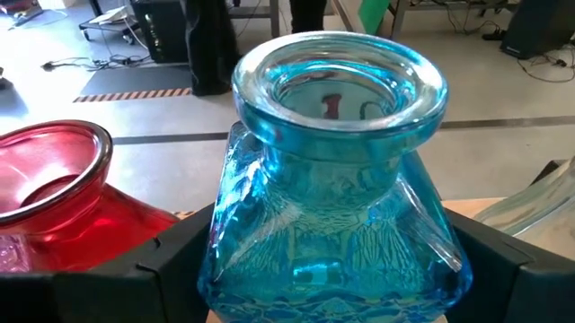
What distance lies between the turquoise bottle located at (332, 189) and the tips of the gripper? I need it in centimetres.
My estimate: 4.0 cm.

